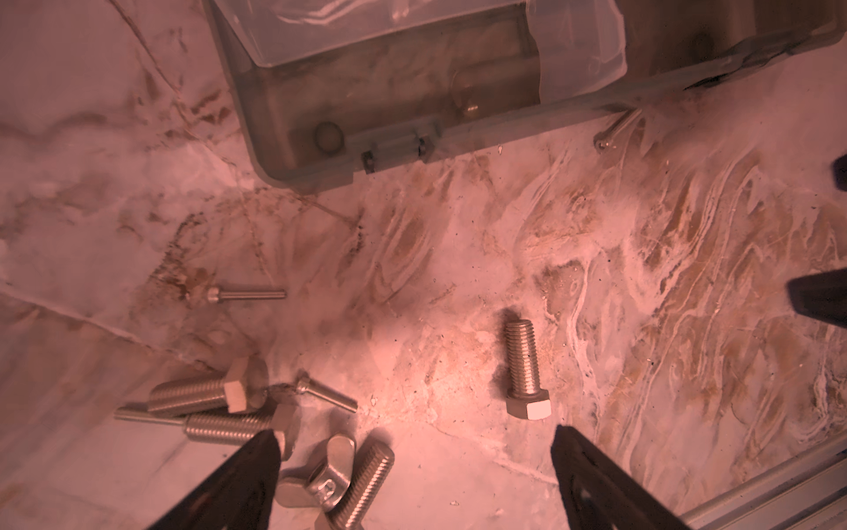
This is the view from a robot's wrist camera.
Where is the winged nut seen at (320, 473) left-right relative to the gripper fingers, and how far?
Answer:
left by 5.0 cm
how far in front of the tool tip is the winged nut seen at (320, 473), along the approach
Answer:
3.6 cm
